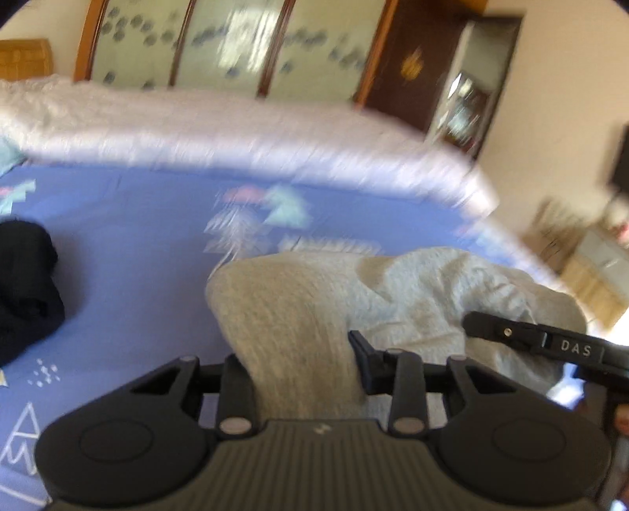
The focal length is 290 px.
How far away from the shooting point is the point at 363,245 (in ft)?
1.587

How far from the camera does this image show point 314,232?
47.6cm

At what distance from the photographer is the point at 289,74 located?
160.2 cm

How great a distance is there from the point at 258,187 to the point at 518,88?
6.547ft

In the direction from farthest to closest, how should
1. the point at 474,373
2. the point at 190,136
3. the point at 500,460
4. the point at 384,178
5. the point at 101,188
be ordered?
the point at 384,178, the point at 190,136, the point at 101,188, the point at 474,373, the point at 500,460

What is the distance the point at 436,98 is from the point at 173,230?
8.712 feet

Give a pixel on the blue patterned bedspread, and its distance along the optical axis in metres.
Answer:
(129, 243), 0.325 metres

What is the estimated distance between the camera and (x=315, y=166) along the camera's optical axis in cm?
64.4

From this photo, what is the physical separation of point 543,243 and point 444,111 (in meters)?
1.660

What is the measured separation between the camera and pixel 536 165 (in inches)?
54.06

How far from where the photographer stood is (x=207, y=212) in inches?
17.31

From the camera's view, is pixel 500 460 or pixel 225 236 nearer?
pixel 500 460

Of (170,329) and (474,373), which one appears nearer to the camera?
(474,373)

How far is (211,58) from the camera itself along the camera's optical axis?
143.3 cm

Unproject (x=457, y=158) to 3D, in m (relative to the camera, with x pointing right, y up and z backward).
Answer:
(0.441, 0.360, -0.831)

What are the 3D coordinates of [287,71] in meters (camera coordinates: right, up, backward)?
(-0.227, 1.295, -1.583)

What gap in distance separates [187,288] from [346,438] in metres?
0.288

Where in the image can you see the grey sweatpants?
[412, 291]

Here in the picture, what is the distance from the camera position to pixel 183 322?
0.850 feet
